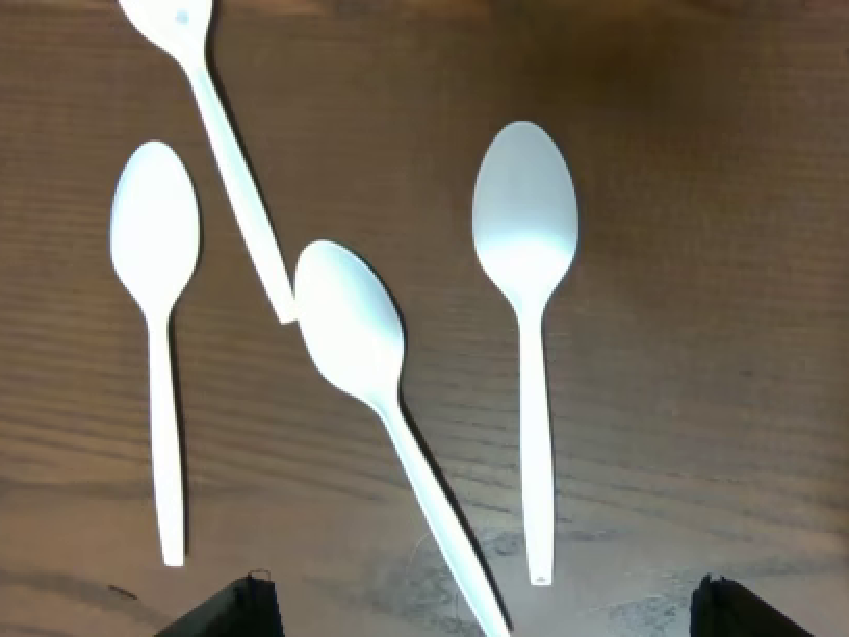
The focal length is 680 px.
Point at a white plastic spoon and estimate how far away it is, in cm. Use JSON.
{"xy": [155, 209], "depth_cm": 26.1}
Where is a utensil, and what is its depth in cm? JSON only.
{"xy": [525, 207], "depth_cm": 24.1}
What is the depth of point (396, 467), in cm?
26.1
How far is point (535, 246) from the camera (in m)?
0.241
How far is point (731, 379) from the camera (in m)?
0.239
